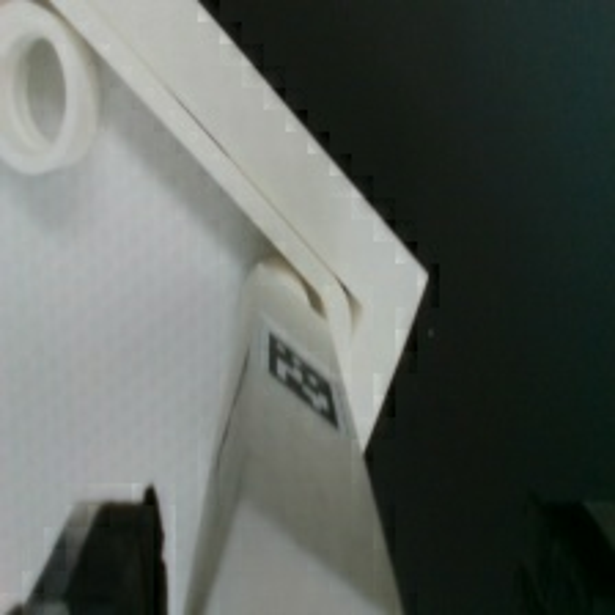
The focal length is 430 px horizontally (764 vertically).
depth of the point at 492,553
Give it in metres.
0.233
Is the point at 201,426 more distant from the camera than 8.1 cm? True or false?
True.
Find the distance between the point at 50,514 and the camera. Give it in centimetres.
19.5
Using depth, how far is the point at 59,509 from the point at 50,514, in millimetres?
4
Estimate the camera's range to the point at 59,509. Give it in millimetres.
195
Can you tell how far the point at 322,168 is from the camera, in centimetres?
16.6
